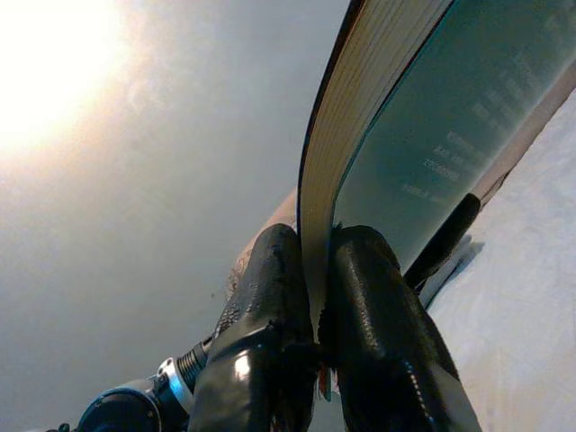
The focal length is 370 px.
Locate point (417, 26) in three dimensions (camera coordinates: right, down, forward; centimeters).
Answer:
(2.2, -3.2, 6.2)

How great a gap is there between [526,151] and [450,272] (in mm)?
441

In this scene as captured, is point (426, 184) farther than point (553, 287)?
No

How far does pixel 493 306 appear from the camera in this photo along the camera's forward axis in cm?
59.2

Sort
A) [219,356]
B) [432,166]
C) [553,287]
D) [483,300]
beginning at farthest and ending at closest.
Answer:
[483,300] > [553,287] > [432,166] > [219,356]

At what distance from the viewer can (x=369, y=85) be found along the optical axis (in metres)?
0.065

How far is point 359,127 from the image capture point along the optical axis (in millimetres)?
69

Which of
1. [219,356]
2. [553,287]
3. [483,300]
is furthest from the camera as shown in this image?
[483,300]

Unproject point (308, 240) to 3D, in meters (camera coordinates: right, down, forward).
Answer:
(0.005, 0.007, 0.083)

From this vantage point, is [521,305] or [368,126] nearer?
[368,126]

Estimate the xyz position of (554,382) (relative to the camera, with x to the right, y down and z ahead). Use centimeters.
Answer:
(27.4, 17.6, 37.1)

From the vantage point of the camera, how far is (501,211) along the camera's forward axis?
0.866 meters

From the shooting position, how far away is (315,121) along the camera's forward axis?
2.64 inches

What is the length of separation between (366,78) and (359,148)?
0.013 m

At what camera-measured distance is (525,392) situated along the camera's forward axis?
1.306 ft

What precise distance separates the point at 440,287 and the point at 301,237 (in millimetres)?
811

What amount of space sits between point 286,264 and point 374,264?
1.7 centimetres

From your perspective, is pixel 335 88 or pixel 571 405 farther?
pixel 571 405

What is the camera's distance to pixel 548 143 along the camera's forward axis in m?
0.920

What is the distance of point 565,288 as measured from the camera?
46.4cm

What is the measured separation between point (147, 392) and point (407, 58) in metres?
0.336

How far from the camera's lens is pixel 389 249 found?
0.077 m
